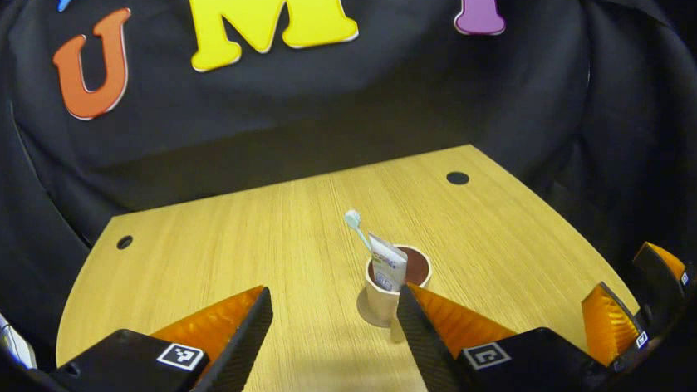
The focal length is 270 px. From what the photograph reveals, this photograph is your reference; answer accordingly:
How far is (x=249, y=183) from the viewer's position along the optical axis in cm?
47.1

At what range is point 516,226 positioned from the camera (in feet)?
1.228

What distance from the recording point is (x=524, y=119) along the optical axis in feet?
1.480

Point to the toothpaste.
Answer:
(387, 259)

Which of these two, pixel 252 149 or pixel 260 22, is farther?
pixel 252 149

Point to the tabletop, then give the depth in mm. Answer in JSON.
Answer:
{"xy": [275, 230], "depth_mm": 417}

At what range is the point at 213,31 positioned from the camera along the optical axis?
0.259m

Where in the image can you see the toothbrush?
(355,223)

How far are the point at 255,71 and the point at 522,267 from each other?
1.603 feet

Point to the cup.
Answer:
(383,292)

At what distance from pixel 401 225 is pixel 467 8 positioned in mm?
435

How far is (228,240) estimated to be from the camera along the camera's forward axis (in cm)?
40.3

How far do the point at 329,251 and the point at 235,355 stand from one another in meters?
0.304

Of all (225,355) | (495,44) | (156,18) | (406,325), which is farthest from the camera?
(495,44)

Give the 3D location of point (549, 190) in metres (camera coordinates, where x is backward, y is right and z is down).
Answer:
(-0.569, 0.546, -0.011)

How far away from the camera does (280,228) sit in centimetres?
41.8

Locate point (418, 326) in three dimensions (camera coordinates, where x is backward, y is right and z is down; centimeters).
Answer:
(-10.2, 3.1, 6.6)

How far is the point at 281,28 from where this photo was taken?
0.928 feet

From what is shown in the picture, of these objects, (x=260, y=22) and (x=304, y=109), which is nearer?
(x=260, y=22)

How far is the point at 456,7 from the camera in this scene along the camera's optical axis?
30.1 centimetres

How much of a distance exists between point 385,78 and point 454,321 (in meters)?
0.393
